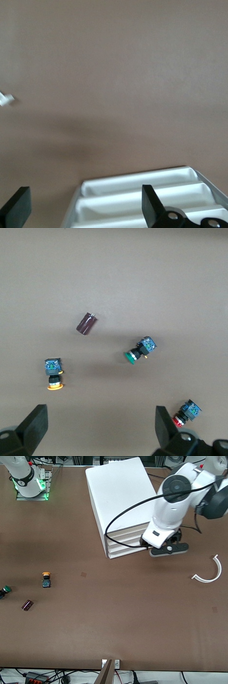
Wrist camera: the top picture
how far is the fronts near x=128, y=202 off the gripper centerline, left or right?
right by 6.8 cm
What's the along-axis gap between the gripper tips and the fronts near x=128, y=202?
20.0 cm
